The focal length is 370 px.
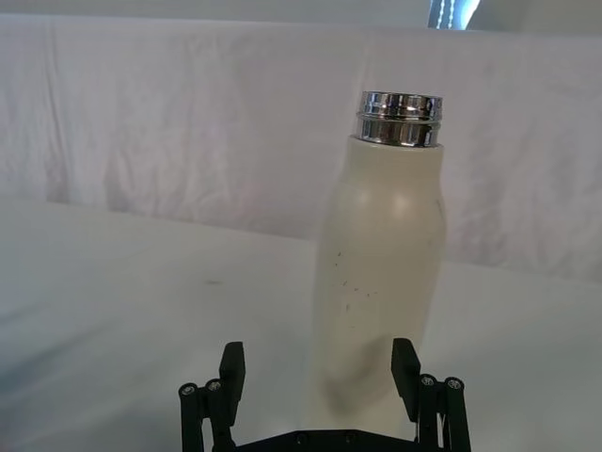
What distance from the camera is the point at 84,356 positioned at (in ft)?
1.053

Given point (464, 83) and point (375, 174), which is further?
point (464, 83)

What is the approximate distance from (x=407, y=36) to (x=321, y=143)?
0.616 feet

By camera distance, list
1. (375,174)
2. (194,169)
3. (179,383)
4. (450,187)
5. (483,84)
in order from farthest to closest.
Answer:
(194,169) → (450,187) → (483,84) → (179,383) → (375,174)

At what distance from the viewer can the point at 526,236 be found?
0.561 metres

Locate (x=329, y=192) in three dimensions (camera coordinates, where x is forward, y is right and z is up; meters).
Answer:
(0.600, 0.042, 0.064)

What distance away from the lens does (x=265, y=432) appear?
0.851 feet

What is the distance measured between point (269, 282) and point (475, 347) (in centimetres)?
24.1

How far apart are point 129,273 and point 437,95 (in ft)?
1.566

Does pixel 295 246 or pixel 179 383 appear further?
pixel 295 246

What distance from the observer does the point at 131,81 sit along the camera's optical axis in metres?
0.609

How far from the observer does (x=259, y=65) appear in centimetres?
55.2

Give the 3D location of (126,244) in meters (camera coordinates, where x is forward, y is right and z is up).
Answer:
(0.546, -0.262, -0.018)

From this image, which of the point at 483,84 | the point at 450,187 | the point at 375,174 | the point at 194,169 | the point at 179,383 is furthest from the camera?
the point at 194,169

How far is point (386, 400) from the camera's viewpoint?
210 millimetres

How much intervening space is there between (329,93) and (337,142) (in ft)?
0.236

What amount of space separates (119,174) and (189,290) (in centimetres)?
36.2

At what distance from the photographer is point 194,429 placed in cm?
13.1

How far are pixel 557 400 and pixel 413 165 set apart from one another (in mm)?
265

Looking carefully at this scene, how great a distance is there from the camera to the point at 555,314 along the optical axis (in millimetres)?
429

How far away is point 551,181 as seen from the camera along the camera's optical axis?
526 millimetres

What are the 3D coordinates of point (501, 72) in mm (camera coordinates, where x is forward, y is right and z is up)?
(491, 265, 214)

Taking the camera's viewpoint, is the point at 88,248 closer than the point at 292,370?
No
